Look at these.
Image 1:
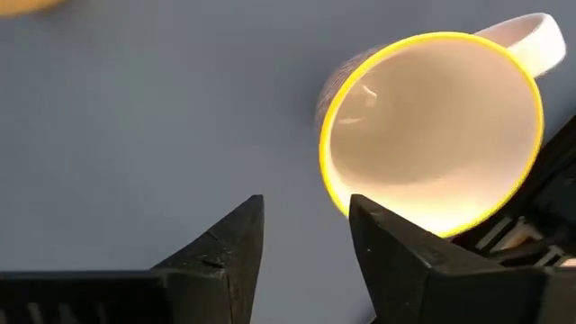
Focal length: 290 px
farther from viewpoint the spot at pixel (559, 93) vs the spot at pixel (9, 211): The spot at pixel (9, 211).
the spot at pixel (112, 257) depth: 10.6 inches.
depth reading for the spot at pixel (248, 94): 8.5 inches.
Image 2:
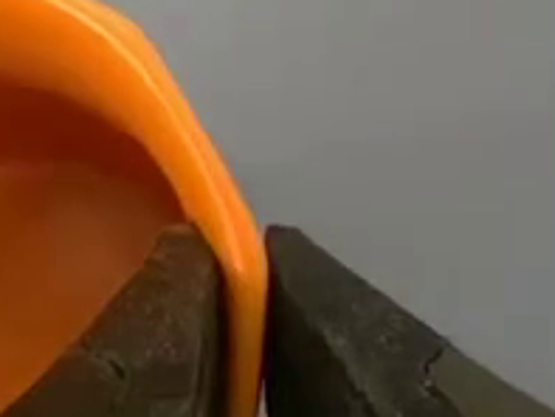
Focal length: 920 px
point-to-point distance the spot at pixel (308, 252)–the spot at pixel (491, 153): 5.7 inches.
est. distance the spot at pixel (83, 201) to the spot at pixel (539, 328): 5.0 inches.
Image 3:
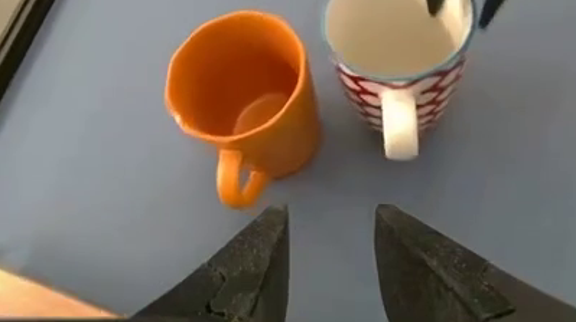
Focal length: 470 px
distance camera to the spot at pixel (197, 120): 12.2 inches.
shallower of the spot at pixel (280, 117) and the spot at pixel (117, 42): The spot at pixel (280, 117).
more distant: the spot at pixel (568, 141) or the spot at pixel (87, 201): The spot at pixel (87, 201).
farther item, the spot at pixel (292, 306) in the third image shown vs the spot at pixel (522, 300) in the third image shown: The spot at pixel (292, 306) in the third image shown.
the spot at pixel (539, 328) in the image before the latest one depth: 9.2 inches.
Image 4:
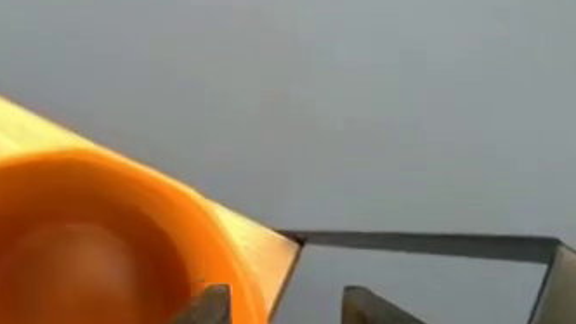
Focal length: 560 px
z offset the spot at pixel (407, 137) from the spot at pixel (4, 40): 2.6 inches.
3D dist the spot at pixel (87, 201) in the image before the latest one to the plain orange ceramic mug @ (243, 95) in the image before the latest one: 6.3 inches.
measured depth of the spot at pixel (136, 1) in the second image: 9.3 inches.
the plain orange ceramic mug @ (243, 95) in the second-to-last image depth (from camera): 13.9 inches.
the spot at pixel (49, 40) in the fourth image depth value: 9.9 inches.
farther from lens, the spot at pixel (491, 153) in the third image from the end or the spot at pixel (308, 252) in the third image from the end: The spot at pixel (491, 153) in the third image from the end.
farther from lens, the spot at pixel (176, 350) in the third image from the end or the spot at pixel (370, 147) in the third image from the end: The spot at pixel (370, 147) in the third image from the end.
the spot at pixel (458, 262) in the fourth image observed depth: 12.4 inches.
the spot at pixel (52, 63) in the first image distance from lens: 8.2 inches.
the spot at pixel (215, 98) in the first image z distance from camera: 8.6 inches.
